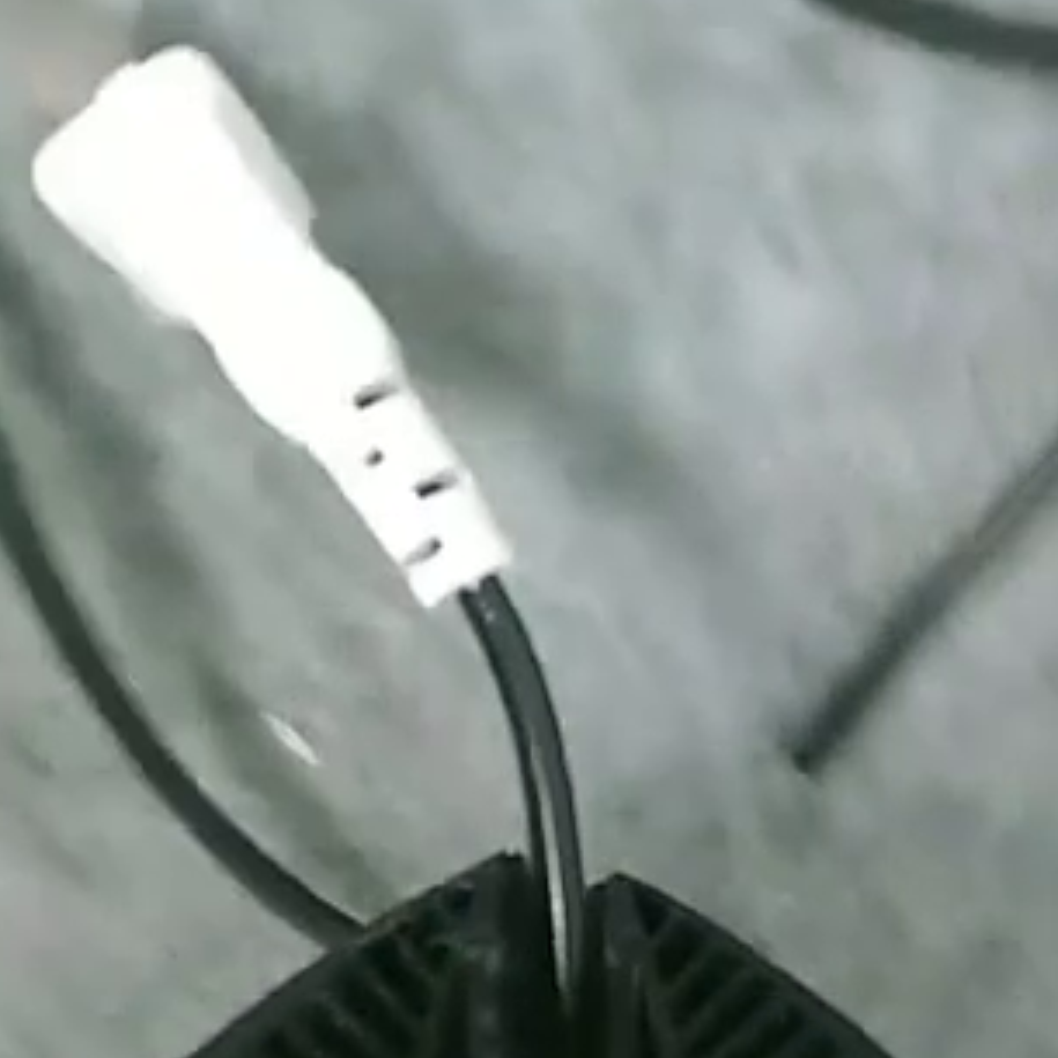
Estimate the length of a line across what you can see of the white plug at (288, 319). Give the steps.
Physical size ≈ 4.0 cm
Opposite edges: (95, 93), (501, 567)
Apparent size = √((501 - 95)² + (567 - 93)²) = 624 px
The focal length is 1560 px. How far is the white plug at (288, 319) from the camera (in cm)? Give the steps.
Distance from the camera = focal length × physical size / apparent size = 1560 × 4.0 / 624 = 10.0 cm
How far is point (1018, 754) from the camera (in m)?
0.155
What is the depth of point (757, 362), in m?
0.137
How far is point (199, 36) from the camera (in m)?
0.122
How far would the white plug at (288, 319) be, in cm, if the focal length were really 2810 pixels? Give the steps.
Distance from the camera = focal length × physical size / apparent size = 2810 × 4.0 / 624 = 18.0 cm
